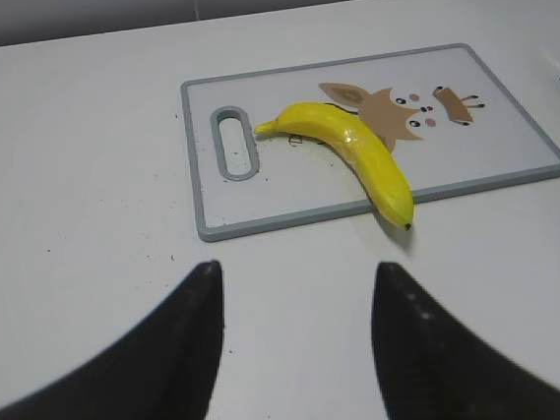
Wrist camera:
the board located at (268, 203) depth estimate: 18 in
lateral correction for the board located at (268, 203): Left
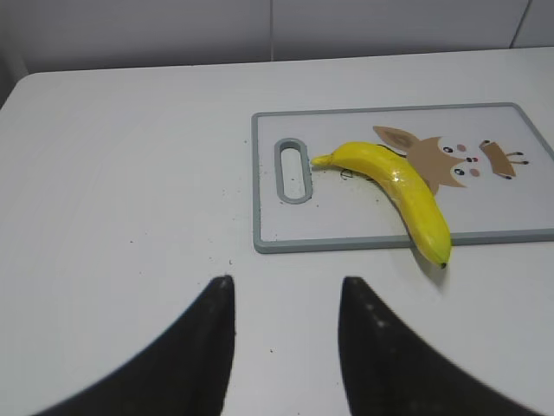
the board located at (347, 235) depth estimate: 17 in
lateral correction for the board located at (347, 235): Right
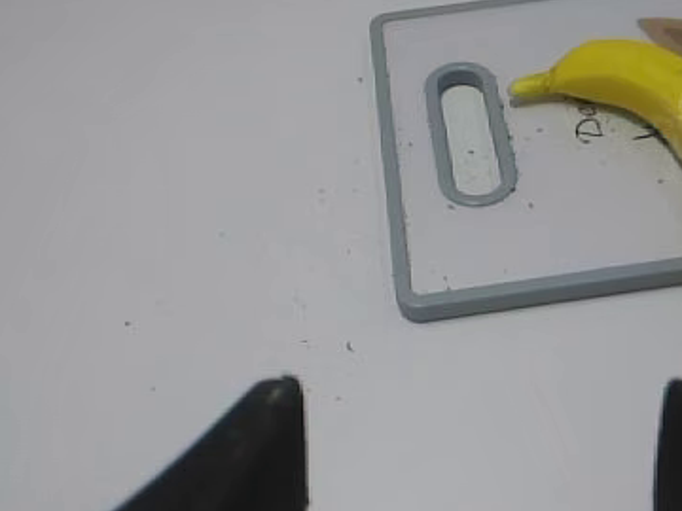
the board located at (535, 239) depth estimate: 18 in
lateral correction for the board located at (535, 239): Right
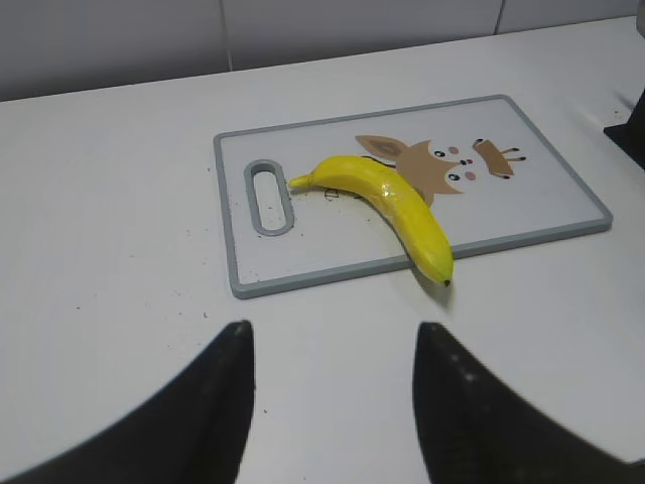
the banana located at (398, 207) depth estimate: 18 in
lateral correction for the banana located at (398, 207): Right
